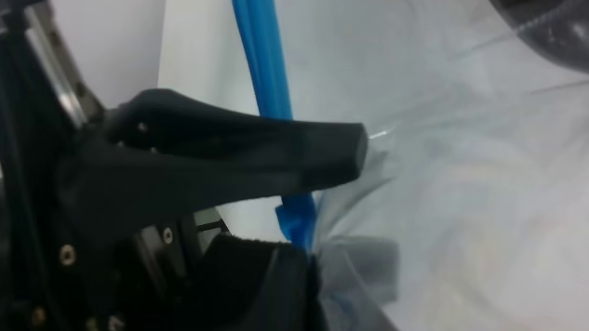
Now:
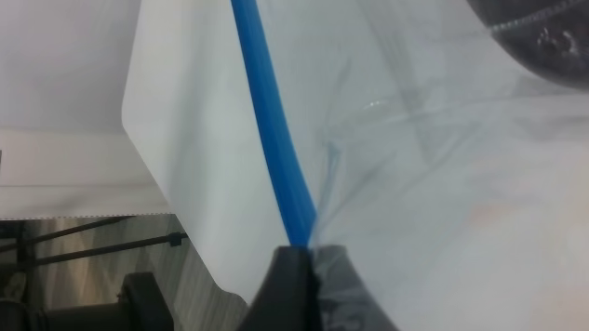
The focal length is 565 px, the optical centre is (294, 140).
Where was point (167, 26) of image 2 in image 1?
[190, 6]
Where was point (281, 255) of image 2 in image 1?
on the gripper
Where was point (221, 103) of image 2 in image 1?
[244, 81]
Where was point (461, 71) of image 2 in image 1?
[489, 20]
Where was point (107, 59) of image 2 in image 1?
[140, 46]
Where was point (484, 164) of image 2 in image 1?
[518, 124]
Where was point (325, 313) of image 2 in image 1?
on the gripper
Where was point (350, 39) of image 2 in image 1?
out of view
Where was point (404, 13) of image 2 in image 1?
out of view
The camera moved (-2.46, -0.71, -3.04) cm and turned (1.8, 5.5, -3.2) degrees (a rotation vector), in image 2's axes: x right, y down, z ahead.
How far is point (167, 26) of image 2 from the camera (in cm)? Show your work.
Same point in image 1: (190, 6)
Lens distortion: small
Without the rotation = (190, 6) rotated by (-1.8, -5.5, 3.2) degrees = (141, 15)
Parallax in x = 141 - 167 = -26 px
Pixels from centre = 141 - 294 = -153 px
Depth = (focal length × move right - pixels from centre × move ahead) / parallax = (565 × (-2.46) - (-153) × (-3.04)) / (-26) = (-1389.9 - 465.12) / (-26) = -1855.02 / (-26) = 71.3 cm
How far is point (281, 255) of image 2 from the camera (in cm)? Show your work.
Same point in image 1: it moves with the camera, so can't triangulate
Depth ≈ 11.1 cm
